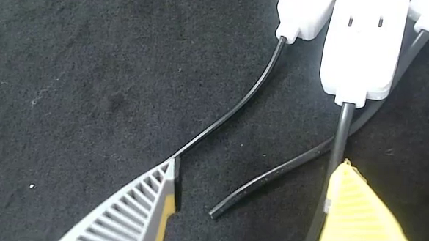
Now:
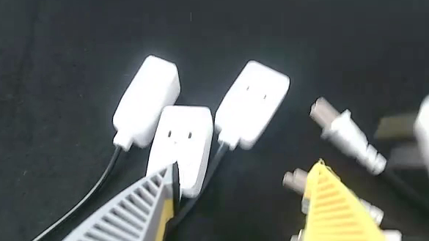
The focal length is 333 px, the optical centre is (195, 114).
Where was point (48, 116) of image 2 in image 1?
[197, 9]
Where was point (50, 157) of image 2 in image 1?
[203, 54]
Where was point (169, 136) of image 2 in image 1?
[349, 25]
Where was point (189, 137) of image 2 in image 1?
[379, 24]
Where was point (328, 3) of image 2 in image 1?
out of view
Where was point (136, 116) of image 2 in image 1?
[306, 1]
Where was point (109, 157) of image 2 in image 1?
[271, 52]
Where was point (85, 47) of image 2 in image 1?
out of view
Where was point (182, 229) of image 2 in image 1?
[362, 137]
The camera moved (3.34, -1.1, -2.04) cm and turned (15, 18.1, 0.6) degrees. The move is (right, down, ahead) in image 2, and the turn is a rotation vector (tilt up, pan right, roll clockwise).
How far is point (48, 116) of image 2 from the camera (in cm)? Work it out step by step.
Match in image 1: (197, 9)
Lens distortion: small
Corrected for the turn = (197, 9) rotated by (-15, -18.1, -0.6) degrees = (90, 98)
Parallax in x = 90 - 48 = 42 px
Pixels from centre = 90 - 195 = -105 px
Depth = (focal length * move right - pixels from centre * move ahead) / parallax = (333 * 3.34 - (-105) * (-2.04)) / 42 = (1112.22 - 214.2) / 42 = 898.02 / 42 = 21.4 cm
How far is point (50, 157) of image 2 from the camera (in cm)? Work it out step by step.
Match in image 1: (203, 54)
Lens distortion: small
Corrected for the turn = (203, 54) rotated by (-15, -18.1, -0.6) degrees = (95, 142)
Parallax in x = 95 - 50 = 45 px
Pixels from centre = 95 - 195 = -100 px
Depth = (focal length * move right - pixels from centre * move ahead) / parallax = (333 * 3.34 - (-100) * (-2.04)) / 45 = (1112.22 - 204) / 45 = 908.22 / 45 = 20.2 cm
